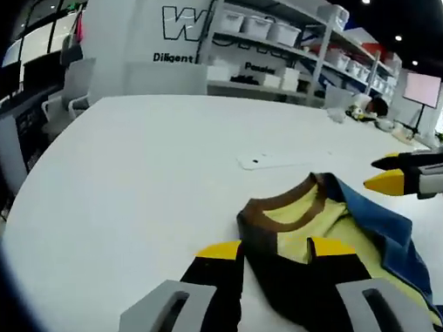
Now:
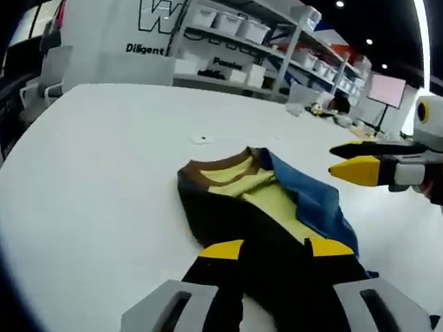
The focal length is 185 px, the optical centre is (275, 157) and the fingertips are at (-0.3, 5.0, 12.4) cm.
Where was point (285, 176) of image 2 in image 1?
[357, 208]
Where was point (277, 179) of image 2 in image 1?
[350, 213]
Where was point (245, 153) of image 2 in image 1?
[309, 181]
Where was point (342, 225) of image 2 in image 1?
[415, 259]
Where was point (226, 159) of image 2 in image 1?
[289, 191]
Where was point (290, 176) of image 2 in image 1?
[362, 207]
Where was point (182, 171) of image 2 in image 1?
[242, 215]
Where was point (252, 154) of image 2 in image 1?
[317, 182]
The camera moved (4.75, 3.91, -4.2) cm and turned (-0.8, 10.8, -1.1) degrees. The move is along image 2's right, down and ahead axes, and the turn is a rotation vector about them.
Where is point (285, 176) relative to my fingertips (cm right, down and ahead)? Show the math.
Same point in image 1: (357, 208)
Lens distortion: too large to triangulate
Depth: about 30.5 cm
Right of the camera = (x - centre x) * depth / focal length = (285 - 275) * 30.5 / 185 = 1.6 cm
Down from the camera = (y - centre y) * depth / focal length = (176 - 157) * 30.5 / 185 = 3.1 cm
From the fingertips = (right, down, depth) - fingertips = (1.6, 3.1, 30.5) - (-0.3, 5.0, 12.4) = (1.9, -1.9, 18.1) cm
Is that point where the fingertips would close? no
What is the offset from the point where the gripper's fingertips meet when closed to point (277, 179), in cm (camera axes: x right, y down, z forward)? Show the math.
Same point in image 1: (350, 213)
Lens distortion: too large to triangulate
Depth: about 30.0 cm
Right of the camera = (x - centre x) * depth / focal length = (277 - 275) * 30.0 / 185 = 0.3 cm
Down from the camera = (y - centre y) * depth / focal length = (179 - 157) * 30.0 / 185 = 3.6 cm
From the fingertips = (right, down, depth) - fingertips = (0.3, 3.6, 30.0) - (-0.3, 5.0, 12.4) = (0.6, -1.4, 17.6) cm
Is that point where the fingertips would close? no
